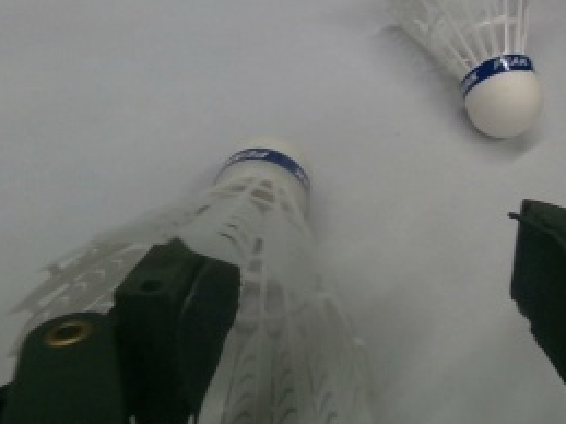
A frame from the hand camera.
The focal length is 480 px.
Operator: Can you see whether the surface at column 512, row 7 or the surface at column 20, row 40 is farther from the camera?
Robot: surface at column 20, row 40
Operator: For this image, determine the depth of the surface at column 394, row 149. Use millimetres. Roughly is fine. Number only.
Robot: 165
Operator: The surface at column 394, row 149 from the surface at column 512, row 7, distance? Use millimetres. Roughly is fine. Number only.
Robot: 65
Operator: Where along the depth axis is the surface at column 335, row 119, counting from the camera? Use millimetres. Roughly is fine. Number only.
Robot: 173
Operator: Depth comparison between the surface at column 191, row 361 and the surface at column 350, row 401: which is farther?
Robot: surface at column 350, row 401
